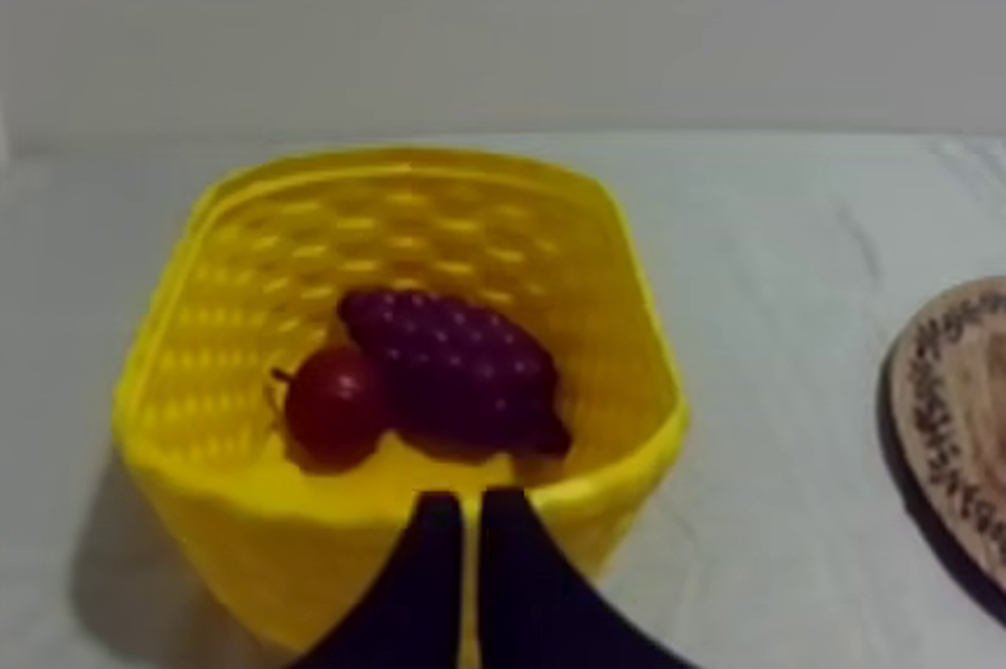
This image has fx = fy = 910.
> Compared to 8 centimetres, is the small red fruit at pixel 333,398 wider?
Options: No | Yes
No
